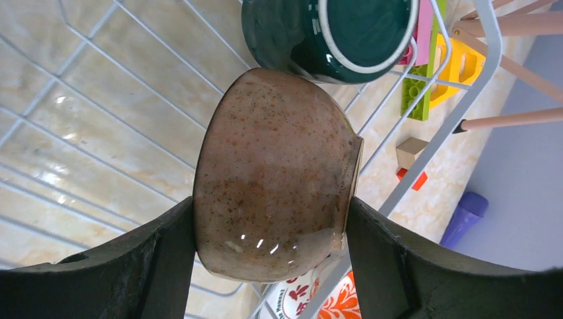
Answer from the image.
Input: In the image, does the tan bowl at (275, 173) appear up or down from the teal mug?
Output: Down.
Input: Quick one: the tan bowl at (275, 173) wider than 6 cm? Write 1 for yes and 0 for no.
Output: 1
